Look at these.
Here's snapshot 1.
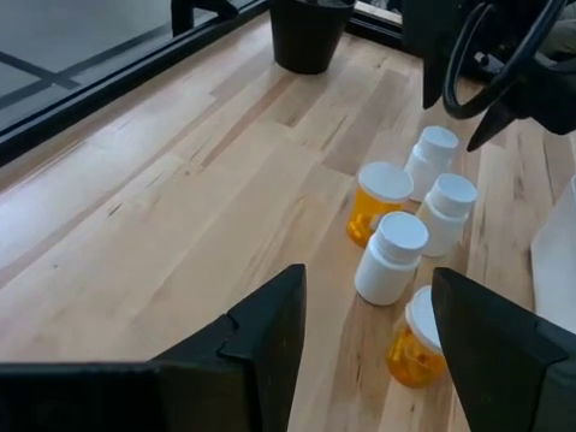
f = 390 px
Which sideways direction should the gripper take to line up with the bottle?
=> right
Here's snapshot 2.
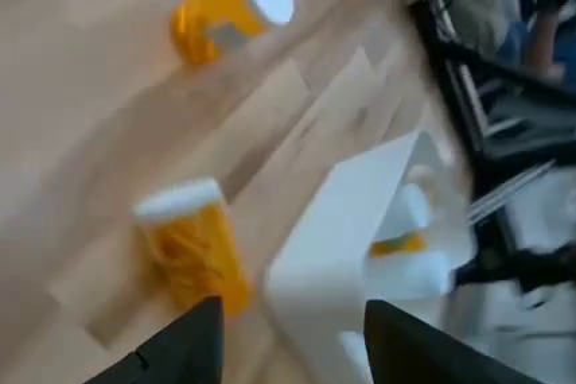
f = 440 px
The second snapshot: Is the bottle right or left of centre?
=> left
